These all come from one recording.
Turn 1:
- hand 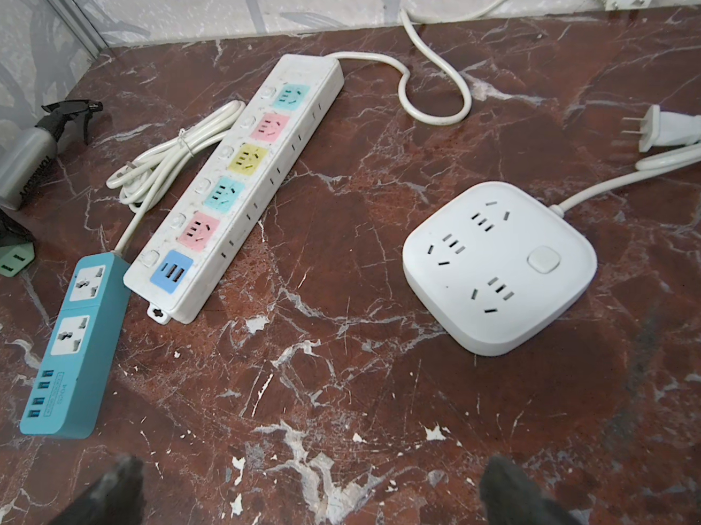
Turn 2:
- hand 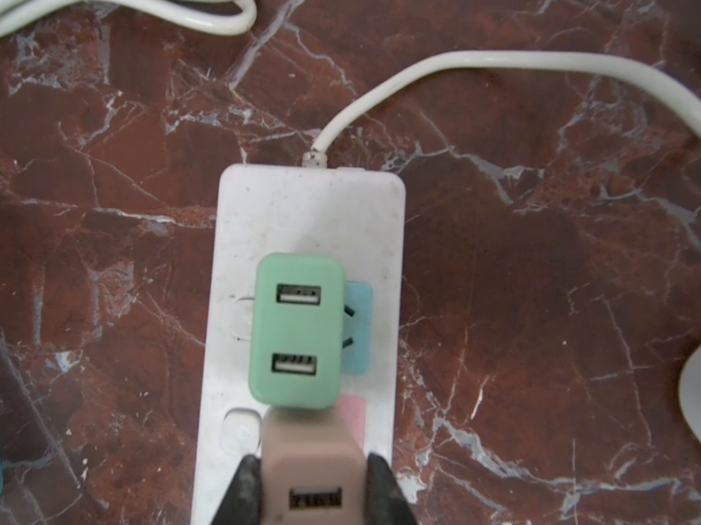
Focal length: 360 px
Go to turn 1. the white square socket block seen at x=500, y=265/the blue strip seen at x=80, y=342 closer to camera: white square socket block
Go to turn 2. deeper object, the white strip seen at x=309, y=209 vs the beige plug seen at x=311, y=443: white strip
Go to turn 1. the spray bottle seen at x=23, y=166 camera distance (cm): 50.7
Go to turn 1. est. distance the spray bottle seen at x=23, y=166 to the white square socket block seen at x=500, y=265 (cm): 60.5
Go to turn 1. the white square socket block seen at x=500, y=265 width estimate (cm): 10.4
